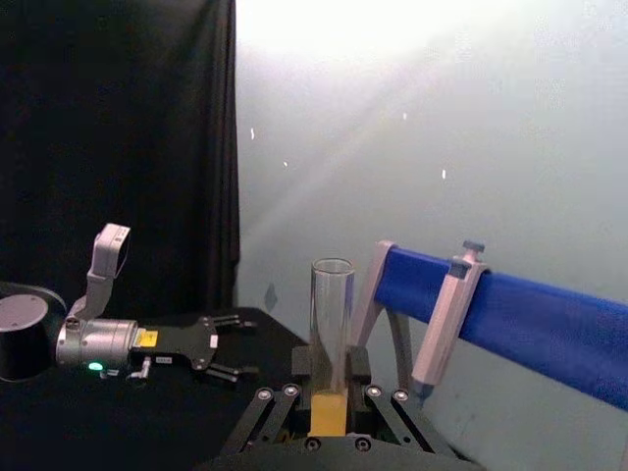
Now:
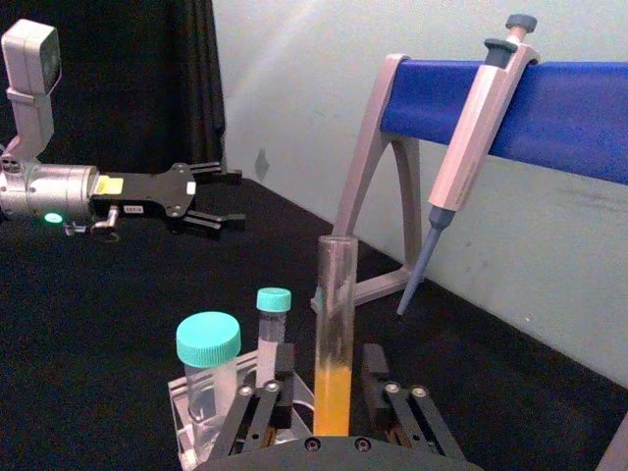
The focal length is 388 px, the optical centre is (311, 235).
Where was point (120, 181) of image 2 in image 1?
[155, 334]
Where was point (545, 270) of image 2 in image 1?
[525, 428]
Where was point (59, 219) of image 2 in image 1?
[100, 367]
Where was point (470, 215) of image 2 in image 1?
[456, 369]
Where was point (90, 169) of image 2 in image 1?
[133, 323]
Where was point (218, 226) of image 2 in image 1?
[235, 378]
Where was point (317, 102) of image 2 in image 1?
[323, 252]
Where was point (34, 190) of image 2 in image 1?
[86, 343]
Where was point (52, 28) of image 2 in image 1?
[128, 229]
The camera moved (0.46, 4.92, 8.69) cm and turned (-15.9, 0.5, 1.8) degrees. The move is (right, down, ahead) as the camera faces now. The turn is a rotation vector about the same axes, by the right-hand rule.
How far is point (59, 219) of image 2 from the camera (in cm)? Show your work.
Match in image 1: (100, 367)
Lens distortion: small
Corrected for the turn = (100, 367) rotated by (15.9, -0.5, -1.8) degrees = (110, 261)
Parallax in x = 110 - 59 = 51 px
Pixels from centre = 110 - 311 = -201 px
Depth = (focal length · move right - pixels from centre · move ahead) / parallax = (388 · 0.46 - (-201) · 8.69) / 51 = (178.48 - (-1746.69)) / 51 = 1925.17 / 51 = 37.7 cm
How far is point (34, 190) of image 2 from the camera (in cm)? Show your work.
Match in image 1: (86, 343)
Lens distortion: small
Corrected for the turn = (86, 343) rotated by (15.9, -0.5, -1.8) degrees = (92, 240)
Parallax in x = 92 - 34 = 58 px
Pixels from centre = 92 - 311 = -219 px
Depth = (focal length · move right - pixels from centre · move ahead) / parallax = (388 · 0.46 - (-219) · 8.69) / 58 = (178.48 - (-1903.11)) / 58 = 2081.59 / 58 = 35.9 cm
